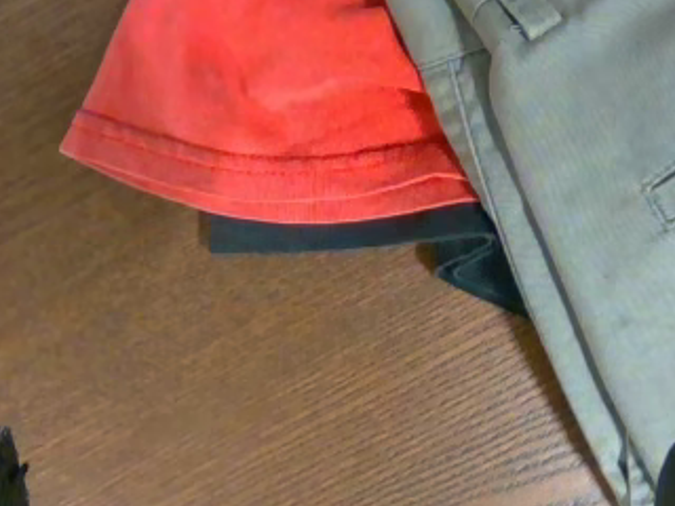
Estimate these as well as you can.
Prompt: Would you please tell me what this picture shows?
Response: The picture shows red, dark and greyish-green pieces of clothing lying partly on top of one another on a brown wood-grain surface.

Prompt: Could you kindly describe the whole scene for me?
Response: A few garments are piled on a brown wood-grain surface, seen from above. A greyish-green one with stitched seams lies on the right, overlapping a red one with a hemmed edge, and a dark cloth peeks out from beneath them. Small dark parts, probably the gripper's tips, show at the lower left and lower right edges.

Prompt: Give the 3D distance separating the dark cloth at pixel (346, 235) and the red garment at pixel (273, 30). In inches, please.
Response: Approximately 2.7 in.

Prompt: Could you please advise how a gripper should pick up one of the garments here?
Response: Pinch a loose edge and lift gently.

